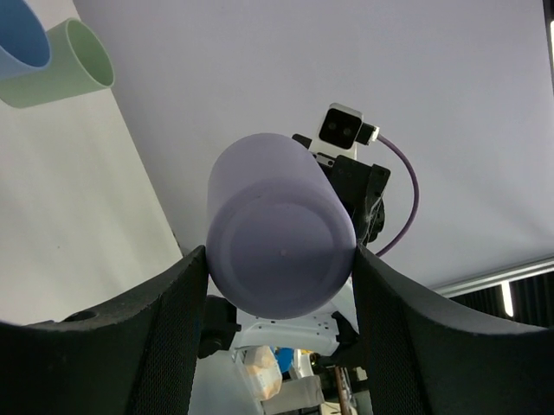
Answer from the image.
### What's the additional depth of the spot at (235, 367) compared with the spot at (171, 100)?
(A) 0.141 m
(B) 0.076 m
A

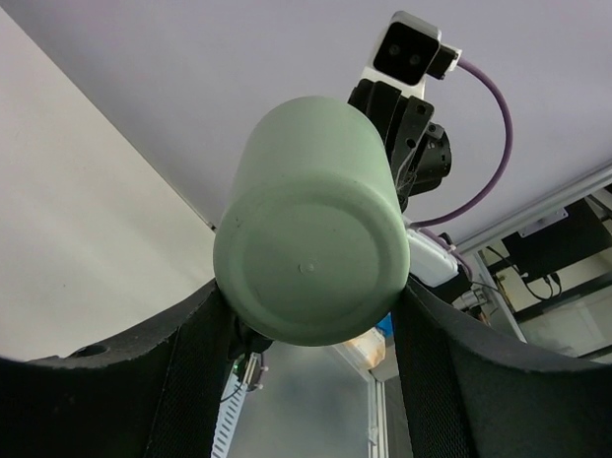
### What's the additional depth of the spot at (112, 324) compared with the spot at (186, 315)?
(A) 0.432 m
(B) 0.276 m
A

